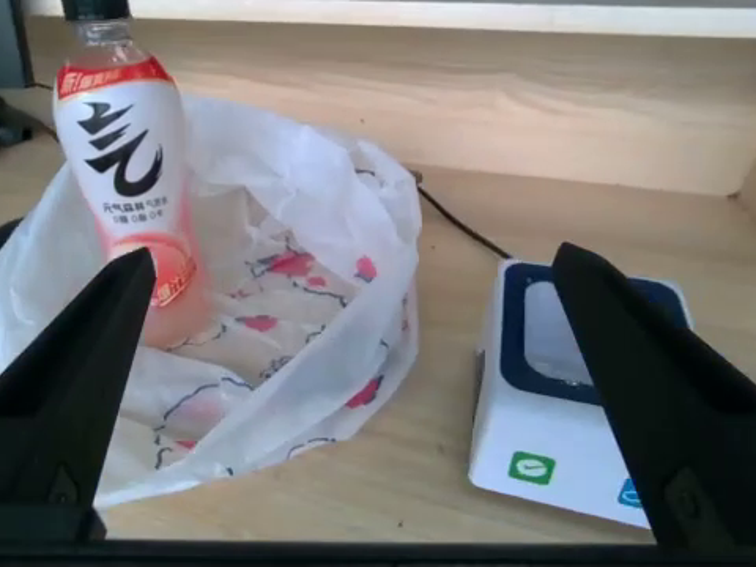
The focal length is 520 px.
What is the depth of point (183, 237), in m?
0.312
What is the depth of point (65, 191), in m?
0.338
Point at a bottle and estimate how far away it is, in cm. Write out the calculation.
Pixel: (120, 112)
Opposite edges: (78, 181), (184, 160)
Size in pixels = sqrt((184 - 78)^2 + (181 - 160)^2) = 108 px
Actual size ≈ 5.6 cm
Depth = focal length * actual size / size in pixels = 520 * 5.6 / 108 = 27.0 cm
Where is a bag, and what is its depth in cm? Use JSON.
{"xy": [270, 386], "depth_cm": 26.5}
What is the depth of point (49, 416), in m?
0.074
